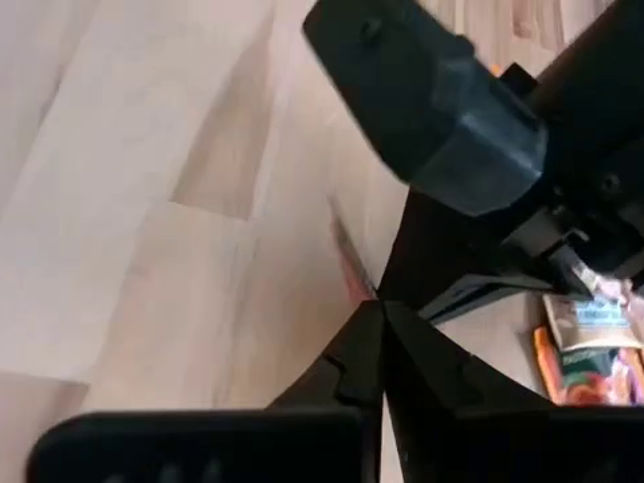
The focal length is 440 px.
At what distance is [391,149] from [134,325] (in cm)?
11.8

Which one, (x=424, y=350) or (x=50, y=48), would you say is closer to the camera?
(x=424, y=350)

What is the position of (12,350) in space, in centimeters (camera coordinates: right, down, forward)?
(-9.6, 3.4, 14.0)

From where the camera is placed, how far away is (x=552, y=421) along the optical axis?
0.111 ft

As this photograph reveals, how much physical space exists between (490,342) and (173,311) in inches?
5.41

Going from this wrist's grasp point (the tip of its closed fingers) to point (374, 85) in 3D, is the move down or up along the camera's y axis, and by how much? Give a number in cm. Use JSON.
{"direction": "up", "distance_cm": 4.7}

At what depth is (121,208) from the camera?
164mm

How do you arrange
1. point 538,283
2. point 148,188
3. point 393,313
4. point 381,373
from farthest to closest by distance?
point 148,188 → point 538,283 → point 393,313 → point 381,373

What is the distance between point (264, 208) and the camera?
182mm

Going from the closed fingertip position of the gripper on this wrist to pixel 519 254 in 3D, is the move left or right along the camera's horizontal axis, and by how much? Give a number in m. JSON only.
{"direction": "right", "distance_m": 0.046}

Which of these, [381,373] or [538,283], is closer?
[381,373]

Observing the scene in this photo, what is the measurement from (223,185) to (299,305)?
5.7cm

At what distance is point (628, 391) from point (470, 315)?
0.309ft

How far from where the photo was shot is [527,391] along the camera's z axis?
0.200 ft

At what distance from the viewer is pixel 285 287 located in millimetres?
174

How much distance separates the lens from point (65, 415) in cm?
13.9

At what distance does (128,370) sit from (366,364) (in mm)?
108

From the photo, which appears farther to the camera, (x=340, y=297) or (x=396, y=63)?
(x=340, y=297)

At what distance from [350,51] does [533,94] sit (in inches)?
2.70

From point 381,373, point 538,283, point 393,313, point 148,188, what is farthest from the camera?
point 148,188

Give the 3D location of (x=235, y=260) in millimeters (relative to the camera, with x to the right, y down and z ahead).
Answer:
(-33, 8, 171)

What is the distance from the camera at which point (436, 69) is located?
69 mm

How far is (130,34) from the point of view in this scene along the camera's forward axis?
0.187 metres

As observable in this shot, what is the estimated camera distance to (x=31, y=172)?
6.23 inches

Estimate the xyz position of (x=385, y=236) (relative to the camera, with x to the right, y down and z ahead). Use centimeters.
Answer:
(2.9, -0.2, 19.6)

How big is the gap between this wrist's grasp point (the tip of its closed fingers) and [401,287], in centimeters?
5.7

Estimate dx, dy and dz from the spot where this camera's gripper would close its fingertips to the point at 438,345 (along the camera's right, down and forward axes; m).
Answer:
(0.004, 0.000, -0.032)
